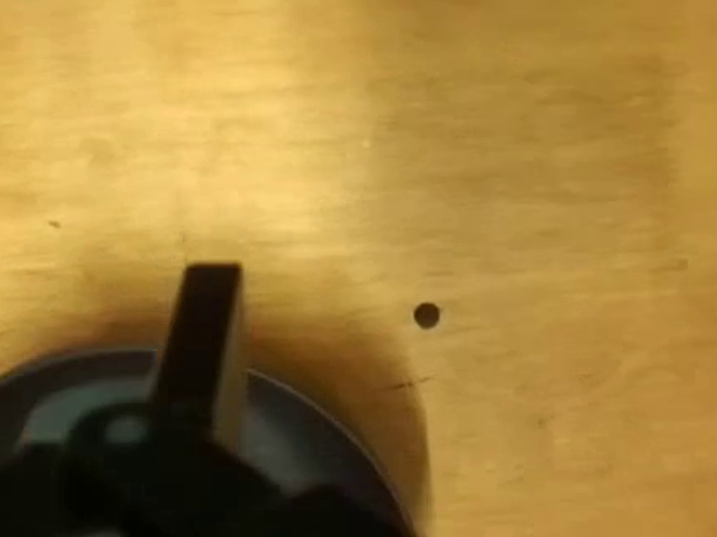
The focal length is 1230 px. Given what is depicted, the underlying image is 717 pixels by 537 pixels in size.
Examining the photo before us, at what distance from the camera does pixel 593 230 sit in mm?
423

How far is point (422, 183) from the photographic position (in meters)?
0.419

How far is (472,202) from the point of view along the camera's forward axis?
421 mm

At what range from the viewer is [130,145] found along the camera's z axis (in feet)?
1.366

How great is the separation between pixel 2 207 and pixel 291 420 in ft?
0.406

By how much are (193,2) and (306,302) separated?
0.364 ft

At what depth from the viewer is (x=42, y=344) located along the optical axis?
0.439m

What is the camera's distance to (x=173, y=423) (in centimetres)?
11.8

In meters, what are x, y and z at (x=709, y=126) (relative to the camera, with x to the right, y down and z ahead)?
(0.118, -0.048, 0.412)

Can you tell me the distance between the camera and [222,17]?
403mm

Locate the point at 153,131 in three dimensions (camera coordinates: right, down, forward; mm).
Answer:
(-70, -47, 415)

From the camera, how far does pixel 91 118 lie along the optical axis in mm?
414

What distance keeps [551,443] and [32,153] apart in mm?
209

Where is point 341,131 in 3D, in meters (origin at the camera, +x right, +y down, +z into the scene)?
(-0.006, -0.047, 0.414)

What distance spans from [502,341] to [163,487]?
0.335 metres

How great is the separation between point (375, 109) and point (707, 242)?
12.3 cm

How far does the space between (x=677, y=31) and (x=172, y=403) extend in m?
0.318

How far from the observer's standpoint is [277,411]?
16.31 inches
